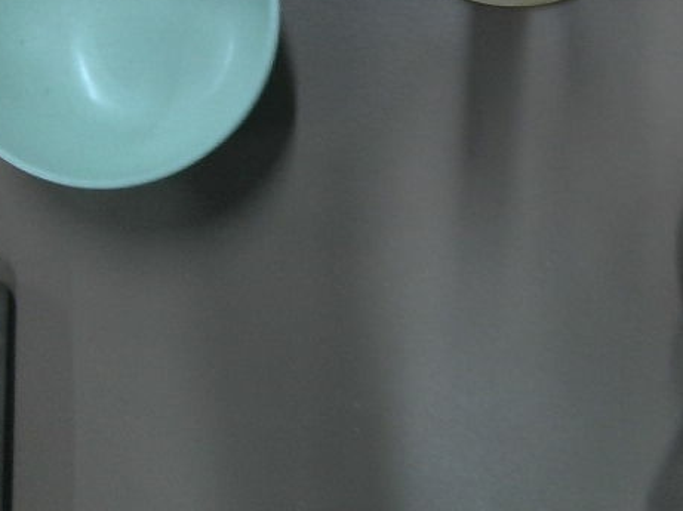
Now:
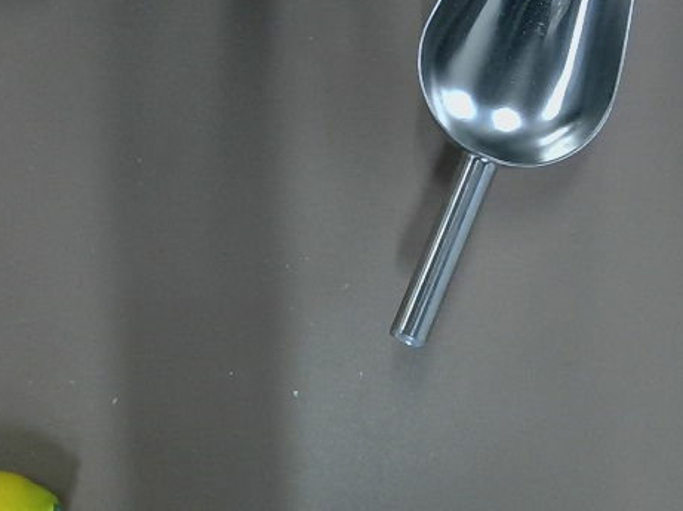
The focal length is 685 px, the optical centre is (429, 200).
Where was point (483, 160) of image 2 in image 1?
out of view
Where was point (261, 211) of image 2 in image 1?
[495, 461]
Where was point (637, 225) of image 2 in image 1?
out of view
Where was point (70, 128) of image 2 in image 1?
[285, 374]
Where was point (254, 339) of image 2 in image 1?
out of view
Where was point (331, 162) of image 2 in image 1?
[574, 404]
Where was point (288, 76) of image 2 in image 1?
[525, 310]
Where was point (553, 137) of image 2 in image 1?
out of view
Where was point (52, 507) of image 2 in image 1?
out of view
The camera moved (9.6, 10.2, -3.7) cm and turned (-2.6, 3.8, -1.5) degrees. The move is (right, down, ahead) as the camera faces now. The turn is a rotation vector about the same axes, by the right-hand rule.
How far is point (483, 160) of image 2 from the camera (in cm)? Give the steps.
Match in image 1: out of view, so can't triangulate
Depth ≈ 32.0 cm
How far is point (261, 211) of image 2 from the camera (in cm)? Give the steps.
Match in image 1: (495, 461)
Lens distortion: small
Corrected for the turn = (495, 461) rotated by (2.6, -3.8, 1.5) degrees = (442, 426)
Shift in y = 426 - 211 = 215 px
Pixels from centre = 426 - 200 = 226 px
Depth = (focal length * move down - pixels from centre * move ahead) / shift = (685 * 10.2 - 226 * (-3.7)) / 215 = (6987 - (-836.2)) / 215 = 7823.2 / 215 = 36.4 cm
